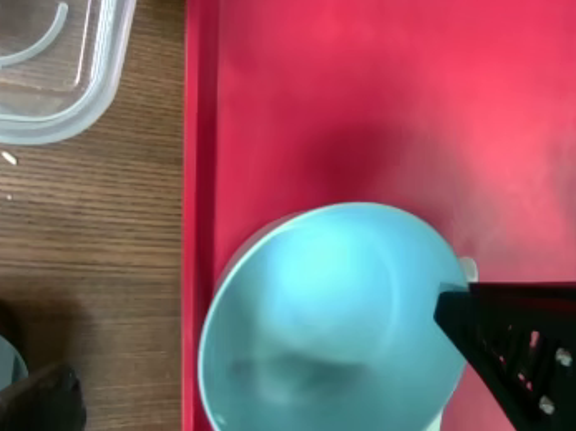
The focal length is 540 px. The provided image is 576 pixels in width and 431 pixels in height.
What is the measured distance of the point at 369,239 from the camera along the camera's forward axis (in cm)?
25.0

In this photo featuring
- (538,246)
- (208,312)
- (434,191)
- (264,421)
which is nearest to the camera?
(208,312)

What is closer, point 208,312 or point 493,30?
point 208,312

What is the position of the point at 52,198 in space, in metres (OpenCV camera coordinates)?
(-0.092, -0.007, 0.223)

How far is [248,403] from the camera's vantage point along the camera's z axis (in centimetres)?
24.6

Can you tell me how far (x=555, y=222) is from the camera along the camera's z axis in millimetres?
301

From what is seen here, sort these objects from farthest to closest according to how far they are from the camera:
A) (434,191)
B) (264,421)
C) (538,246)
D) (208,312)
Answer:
1. (538,246)
2. (434,191)
3. (264,421)
4. (208,312)

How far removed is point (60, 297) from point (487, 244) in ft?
0.692

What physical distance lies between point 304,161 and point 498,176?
0.112 metres

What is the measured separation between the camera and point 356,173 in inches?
10.14

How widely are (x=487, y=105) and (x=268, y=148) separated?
0.394 feet

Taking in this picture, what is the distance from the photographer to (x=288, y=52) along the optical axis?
23.7 cm

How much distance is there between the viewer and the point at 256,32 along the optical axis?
0.760 feet

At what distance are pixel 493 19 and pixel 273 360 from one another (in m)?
0.203

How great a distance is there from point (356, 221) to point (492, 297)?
6.6cm

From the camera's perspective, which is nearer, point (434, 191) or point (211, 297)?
point (211, 297)

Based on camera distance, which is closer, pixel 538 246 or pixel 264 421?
pixel 264 421

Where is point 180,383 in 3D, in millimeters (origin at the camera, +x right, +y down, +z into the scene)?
(-48, 76, 253)

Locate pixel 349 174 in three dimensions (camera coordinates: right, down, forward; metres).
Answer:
(0.030, -0.020, 0.257)

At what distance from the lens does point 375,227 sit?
0.790 ft

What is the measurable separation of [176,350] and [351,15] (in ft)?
0.561

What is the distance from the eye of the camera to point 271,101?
0.784ft

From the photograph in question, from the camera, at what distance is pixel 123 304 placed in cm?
23.9
